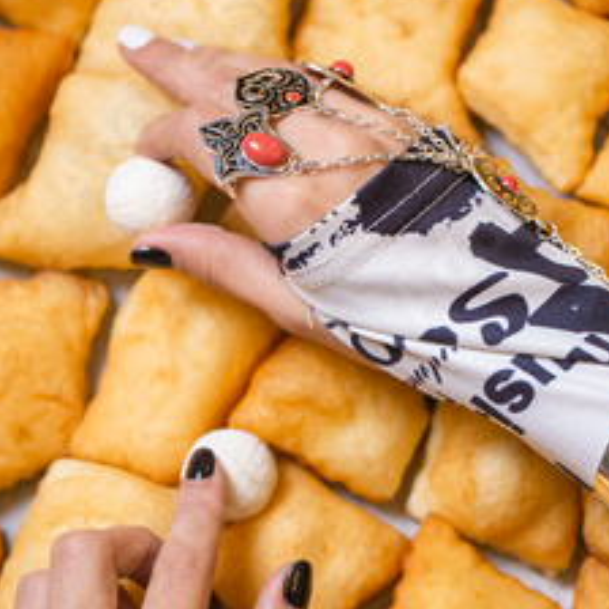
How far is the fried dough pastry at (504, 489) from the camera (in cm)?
43.8
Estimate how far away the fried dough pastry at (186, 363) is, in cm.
43.5
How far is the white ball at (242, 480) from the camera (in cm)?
41.3
